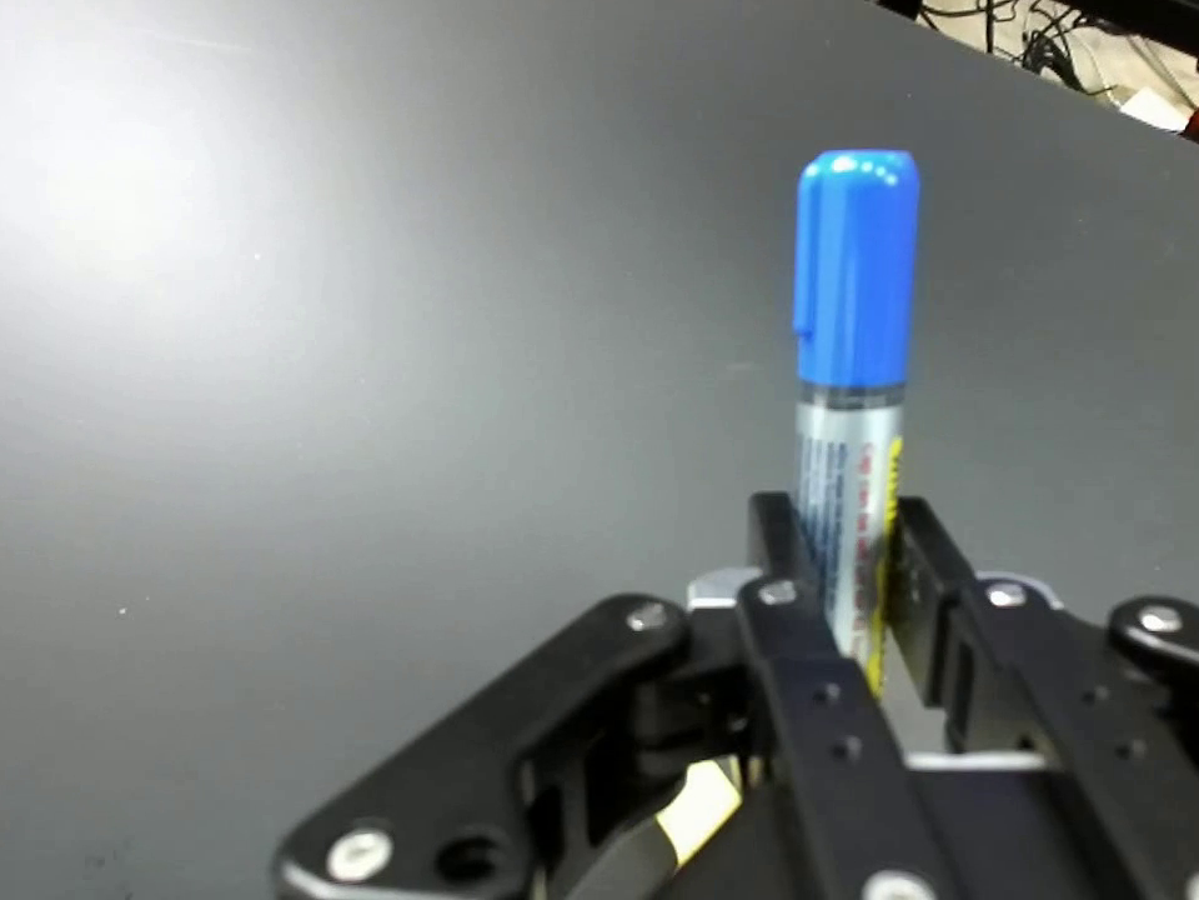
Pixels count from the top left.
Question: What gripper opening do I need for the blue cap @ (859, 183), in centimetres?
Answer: 1.8 centimetres

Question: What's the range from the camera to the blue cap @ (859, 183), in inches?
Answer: 5.4 inches

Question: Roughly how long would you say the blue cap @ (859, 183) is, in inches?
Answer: 1.4 inches

